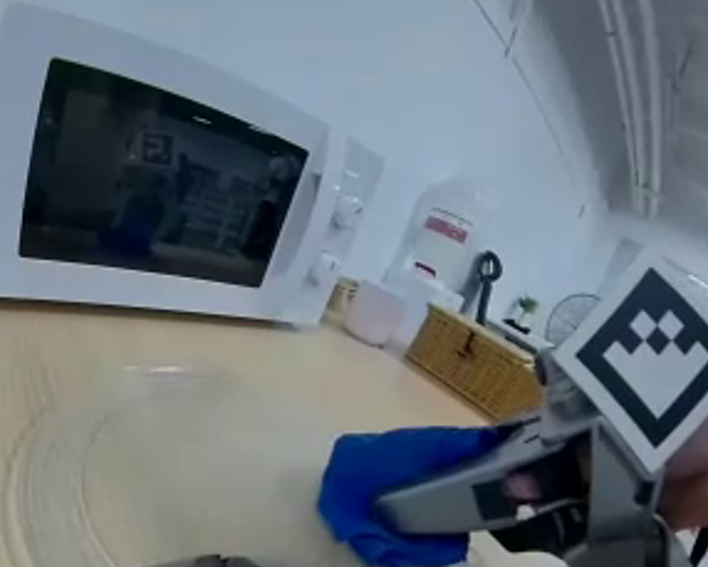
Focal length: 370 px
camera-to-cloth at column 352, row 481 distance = 20.0cm
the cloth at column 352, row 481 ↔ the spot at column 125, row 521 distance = 12.8cm
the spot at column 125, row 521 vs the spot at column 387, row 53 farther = the spot at column 387, row 53
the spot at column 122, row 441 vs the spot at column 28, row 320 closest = the spot at column 122, row 441
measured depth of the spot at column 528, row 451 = 16.4cm
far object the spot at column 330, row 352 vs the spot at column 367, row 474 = the spot at column 330, row 352
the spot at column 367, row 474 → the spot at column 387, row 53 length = 152.4cm
